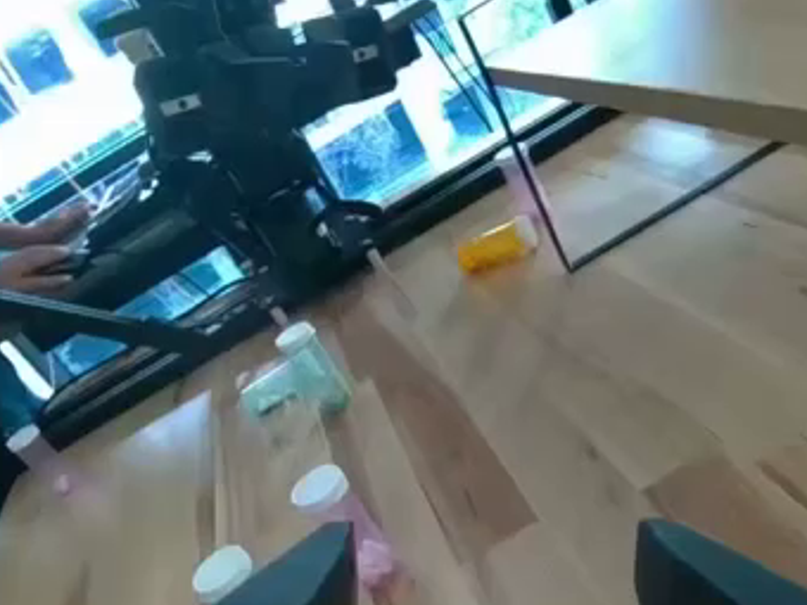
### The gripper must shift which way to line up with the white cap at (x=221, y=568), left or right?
left

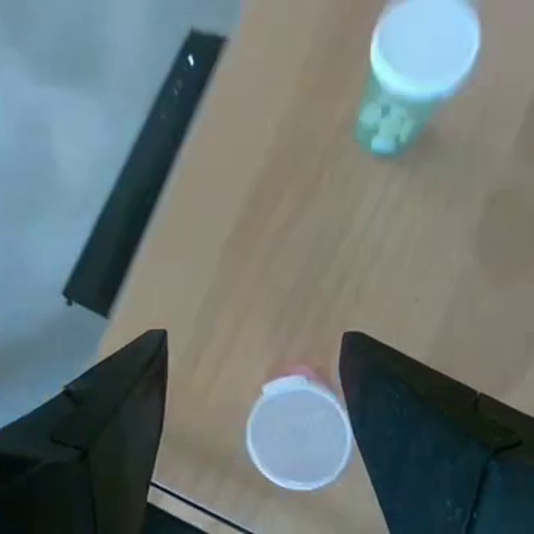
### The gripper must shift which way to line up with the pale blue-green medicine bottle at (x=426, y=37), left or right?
right

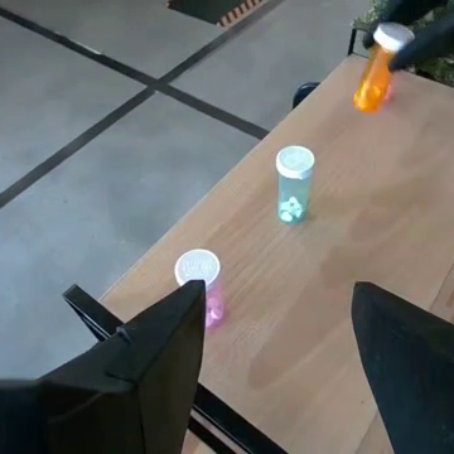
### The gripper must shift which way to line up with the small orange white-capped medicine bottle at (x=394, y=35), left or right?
right

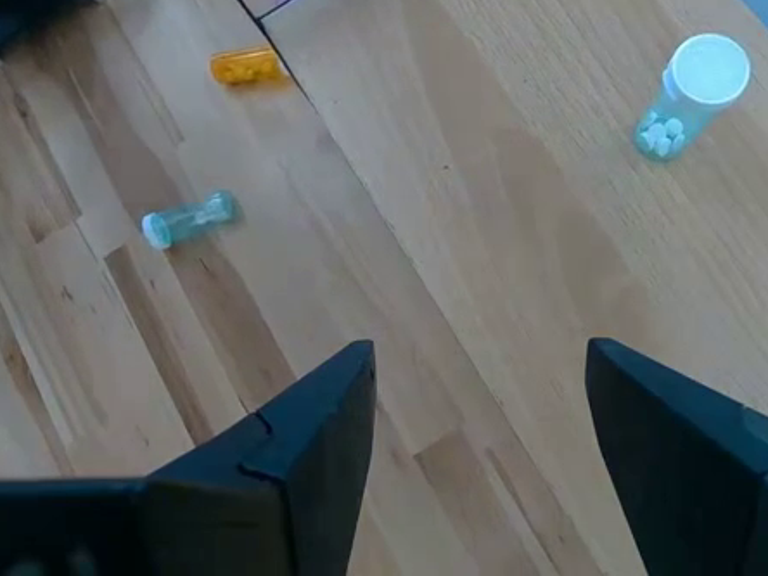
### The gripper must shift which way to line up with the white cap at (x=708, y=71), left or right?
right

